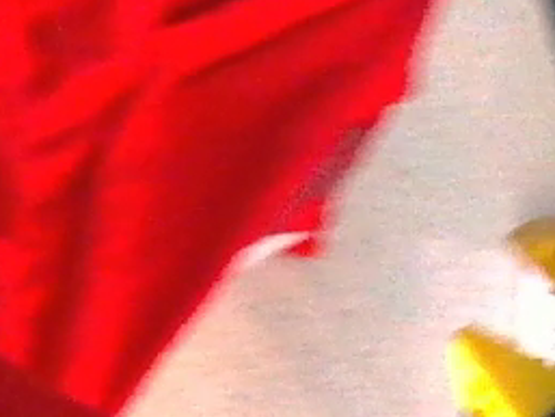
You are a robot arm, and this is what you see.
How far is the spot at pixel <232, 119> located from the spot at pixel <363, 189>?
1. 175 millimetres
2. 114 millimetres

1

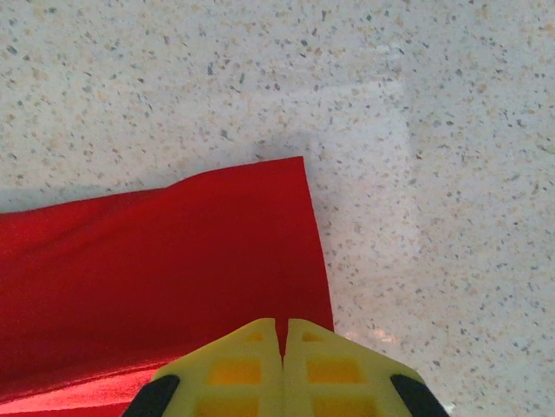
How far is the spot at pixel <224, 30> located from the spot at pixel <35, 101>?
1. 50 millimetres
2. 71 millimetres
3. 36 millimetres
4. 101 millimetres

4

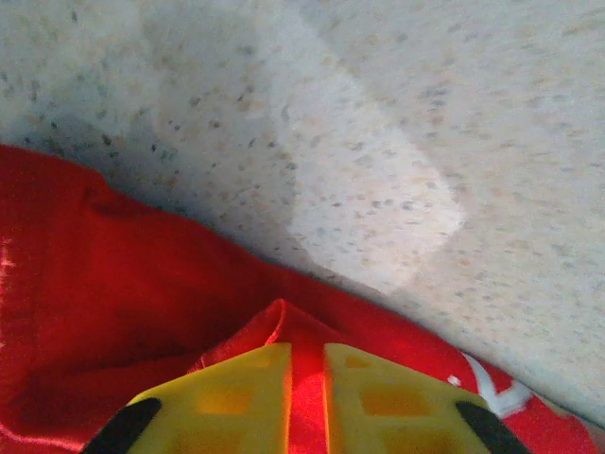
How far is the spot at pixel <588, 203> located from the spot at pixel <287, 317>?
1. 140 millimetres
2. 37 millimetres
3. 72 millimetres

1

